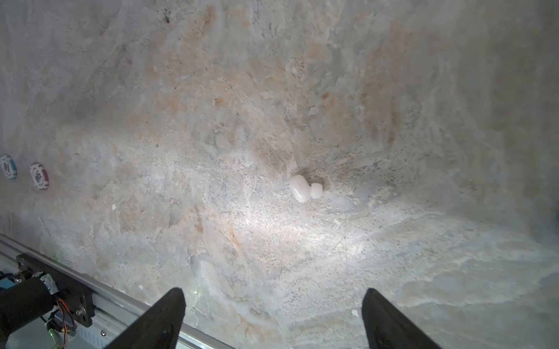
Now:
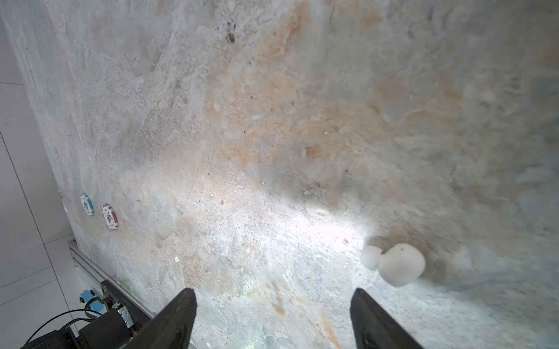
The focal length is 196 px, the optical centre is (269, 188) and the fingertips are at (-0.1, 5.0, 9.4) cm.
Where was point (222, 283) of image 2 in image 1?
[155, 219]
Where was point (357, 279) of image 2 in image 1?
[246, 189]
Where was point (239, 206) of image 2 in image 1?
[171, 146]
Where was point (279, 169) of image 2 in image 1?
[198, 115]
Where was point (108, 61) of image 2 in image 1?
[55, 20]
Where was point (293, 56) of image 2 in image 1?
[206, 38]
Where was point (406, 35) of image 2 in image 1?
[261, 35]
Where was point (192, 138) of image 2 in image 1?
[134, 93]
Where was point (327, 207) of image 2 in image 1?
[228, 140]
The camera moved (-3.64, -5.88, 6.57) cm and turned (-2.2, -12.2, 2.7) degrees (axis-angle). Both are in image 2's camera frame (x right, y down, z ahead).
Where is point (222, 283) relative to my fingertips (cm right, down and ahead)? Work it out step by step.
Match in image 1: (155, 219)
Lens distortion: small
Corrected for the turn = (155, 219) rotated by (2.2, 12.2, -2.7) degrees = (207, 213)
Shift in y = 213 − 283 = -70 px
Pixels from centre = 213 − 188 = 25 px
Depth = (focal length × move down − pixels from centre × move ahead) / shift = (196 × (-5.88) − 25 × 6.57) / (-70) = (-1152.48 − 164.25) / (-70) = -1316.73 / (-70) = 18.8 cm
Right of the camera ≈ -4.4 cm
Down from the camera ≈ 8.5 cm
Offset = (right, down, depth) − fingertips = (-4.4, 8.5, 18.8) − (-0.1, 5.0, 9.4) = (-4.3, 3.5, 9.4) cm
Would closing now pinch that exact spot? no
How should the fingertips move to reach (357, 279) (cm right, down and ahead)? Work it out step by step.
Match in image 1: (246, 189)
Lens distortion: small
Corrected for the turn = (246, 189) rotated by (2.2, 12.2, -2.7) degrees = (288, 182)
Shift in y = 182 − 279 = -97 px
Pixels from centre = 182 − 188 = -6 px
Depth = (focal length × move down − pixels from centre × move ahead) / shift = (196 × (-5.88) − (-6) × 6.57) / (-97) = (-1152.48 − (-39.42)) / (-97) = -1113.06 / (-97) = 11.5 cm
Right of the camera ≈ 5.1 cm
Down from the camera ≈ 5.0 cm
Offset = (right, down, depth) − fingertips = (5.1, 5.0, 11.5) − (-0.1, 5.0, 9.4) = (5.2, 0.0, 2.1) cm
Would closing now pinch that exact spot? no
